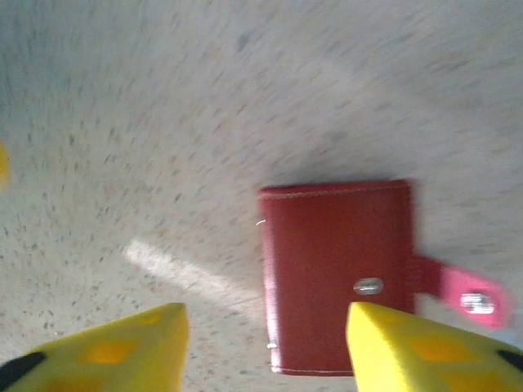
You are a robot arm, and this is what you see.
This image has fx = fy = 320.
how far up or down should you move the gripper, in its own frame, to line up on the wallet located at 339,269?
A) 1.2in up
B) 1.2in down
B
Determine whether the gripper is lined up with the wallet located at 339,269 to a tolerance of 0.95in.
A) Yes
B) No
B
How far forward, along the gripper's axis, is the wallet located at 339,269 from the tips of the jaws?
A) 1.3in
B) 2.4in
B
